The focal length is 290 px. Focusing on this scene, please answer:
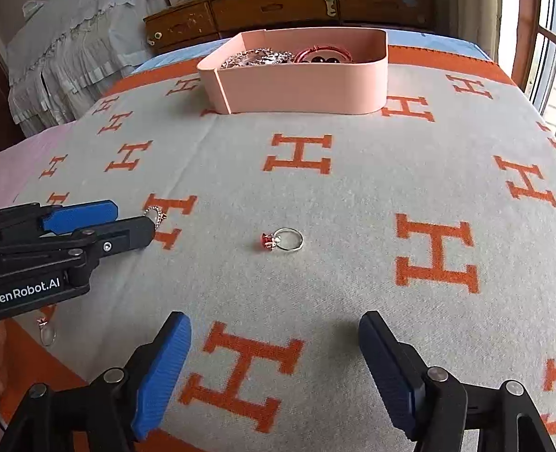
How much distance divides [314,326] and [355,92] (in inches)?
7.00

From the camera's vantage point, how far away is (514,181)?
6.03 inches

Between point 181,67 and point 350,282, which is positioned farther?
point 181,67

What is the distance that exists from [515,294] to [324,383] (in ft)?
0.365

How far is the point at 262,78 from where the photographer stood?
0.219 m

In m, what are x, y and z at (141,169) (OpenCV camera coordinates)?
(-0.121, -0.052, 0.233)

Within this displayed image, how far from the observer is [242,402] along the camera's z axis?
0.109 metres

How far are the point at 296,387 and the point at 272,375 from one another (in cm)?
1.2

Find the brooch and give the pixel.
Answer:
(153, 213)

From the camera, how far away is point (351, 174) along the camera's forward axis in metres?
0.180

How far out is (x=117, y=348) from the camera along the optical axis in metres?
0.134

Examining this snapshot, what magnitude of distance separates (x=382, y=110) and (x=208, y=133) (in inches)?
6.07

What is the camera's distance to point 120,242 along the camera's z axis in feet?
0.476

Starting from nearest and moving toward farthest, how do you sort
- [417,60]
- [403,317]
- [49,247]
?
[49,247], [403,317], [417,60]

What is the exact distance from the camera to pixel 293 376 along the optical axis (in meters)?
0.113

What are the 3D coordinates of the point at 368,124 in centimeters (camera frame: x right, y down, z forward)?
(7.2, -8.2, 21.2)

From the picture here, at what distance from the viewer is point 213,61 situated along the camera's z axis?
0.872ft

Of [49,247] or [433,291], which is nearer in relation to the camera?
[49,247]
